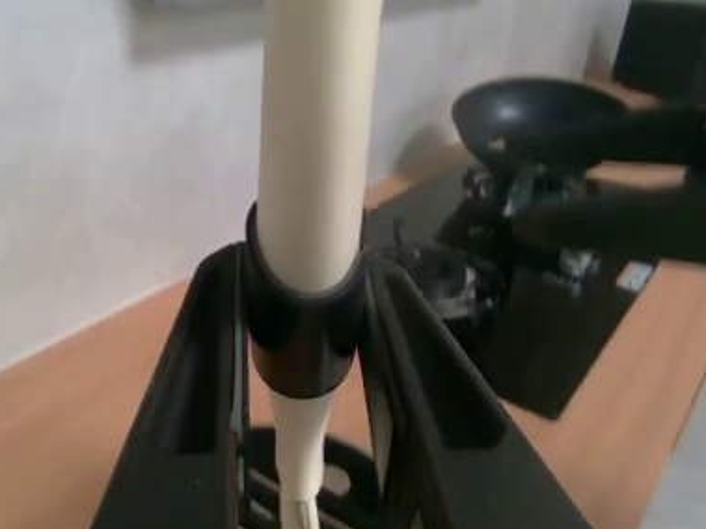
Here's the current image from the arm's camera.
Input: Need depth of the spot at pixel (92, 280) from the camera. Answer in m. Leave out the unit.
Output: 0.694
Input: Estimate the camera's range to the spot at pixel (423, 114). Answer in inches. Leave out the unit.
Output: 41.3
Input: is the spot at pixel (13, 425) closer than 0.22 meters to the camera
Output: No
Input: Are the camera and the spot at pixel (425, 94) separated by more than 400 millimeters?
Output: Yes
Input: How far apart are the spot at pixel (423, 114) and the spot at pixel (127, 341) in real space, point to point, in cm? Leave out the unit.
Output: 63.0
